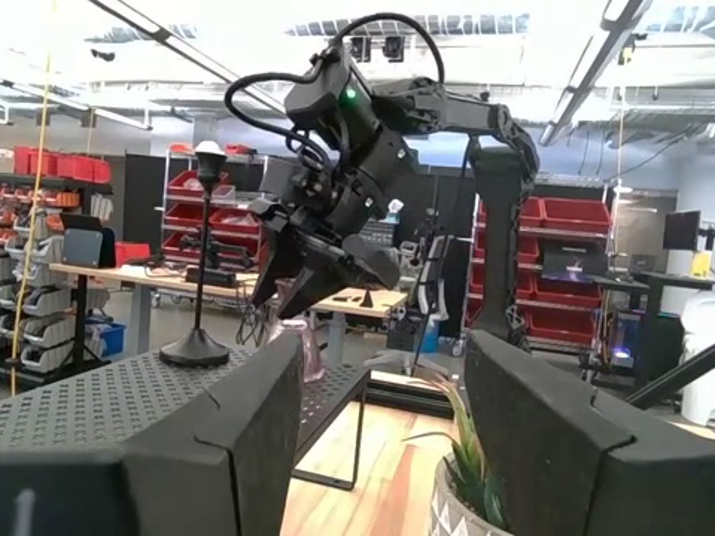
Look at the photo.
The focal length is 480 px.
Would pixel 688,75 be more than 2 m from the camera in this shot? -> yep
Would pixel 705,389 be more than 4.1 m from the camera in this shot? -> nope
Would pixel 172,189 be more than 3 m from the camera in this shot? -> yep
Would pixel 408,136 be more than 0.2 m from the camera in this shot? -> yep
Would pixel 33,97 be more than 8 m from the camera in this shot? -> nope
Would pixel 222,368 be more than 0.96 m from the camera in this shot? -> nope
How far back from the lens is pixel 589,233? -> 3.9 m
